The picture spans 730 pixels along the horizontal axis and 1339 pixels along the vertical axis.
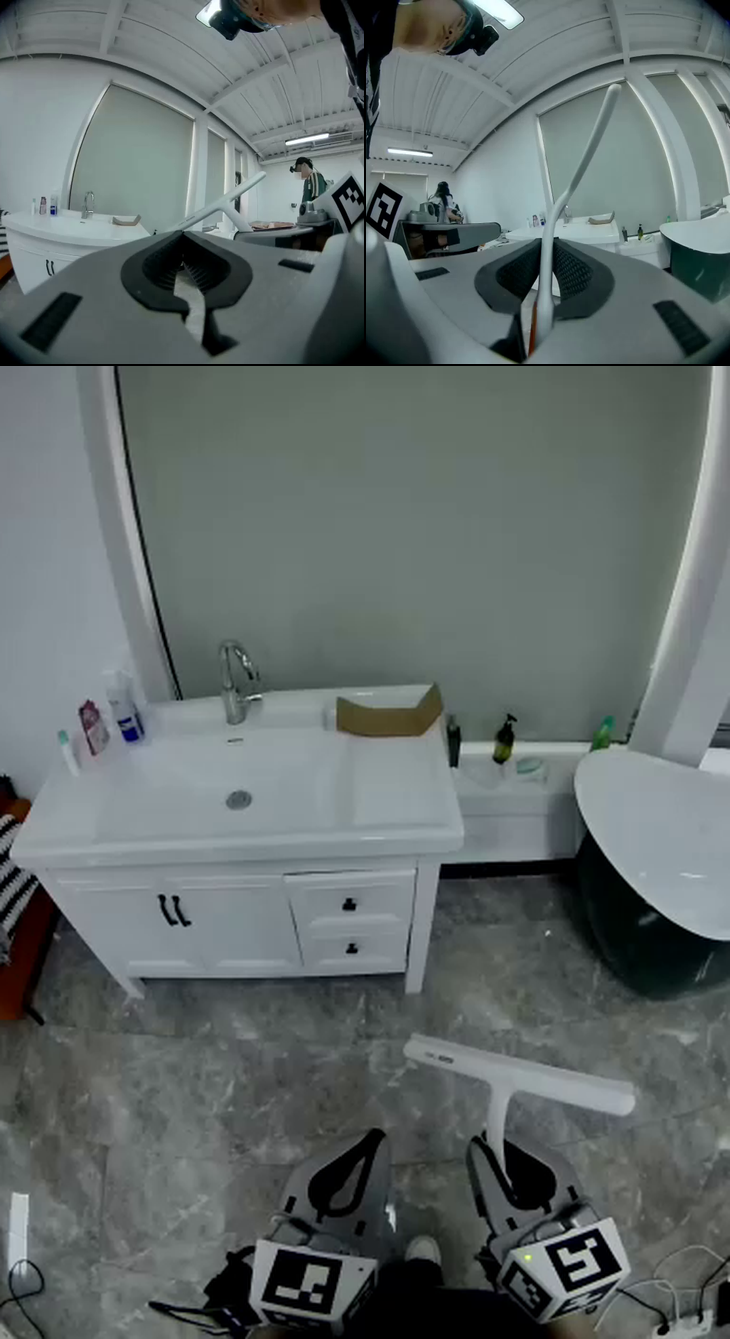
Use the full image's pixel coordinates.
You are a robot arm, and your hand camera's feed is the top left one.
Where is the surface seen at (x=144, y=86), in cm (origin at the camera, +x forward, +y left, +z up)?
(125.1, 58.0, 144.9)

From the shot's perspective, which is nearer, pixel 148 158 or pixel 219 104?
pixel 148 158

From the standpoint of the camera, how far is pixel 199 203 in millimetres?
1675

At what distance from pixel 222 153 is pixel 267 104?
1.522m

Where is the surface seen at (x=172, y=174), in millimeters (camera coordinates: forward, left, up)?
(1632, 147, 115)

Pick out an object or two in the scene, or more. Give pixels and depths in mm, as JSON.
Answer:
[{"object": "squeegee", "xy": [225, 203], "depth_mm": 173}]

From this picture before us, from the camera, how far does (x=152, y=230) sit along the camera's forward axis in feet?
4.526

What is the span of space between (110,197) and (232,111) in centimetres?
281.3

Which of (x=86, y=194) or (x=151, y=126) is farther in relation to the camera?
(x=151, y=126)

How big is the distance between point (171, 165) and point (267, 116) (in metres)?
2.597

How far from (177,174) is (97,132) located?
4.075 ft

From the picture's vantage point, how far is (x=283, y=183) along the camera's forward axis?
311.1 centimetres

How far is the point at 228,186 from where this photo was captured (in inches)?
94.59

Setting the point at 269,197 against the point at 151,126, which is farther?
the point at 269,197

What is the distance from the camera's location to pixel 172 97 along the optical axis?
1509 millimetres

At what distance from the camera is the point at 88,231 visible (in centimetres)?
58.8

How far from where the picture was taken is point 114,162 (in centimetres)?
115.3

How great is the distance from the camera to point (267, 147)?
3.176m
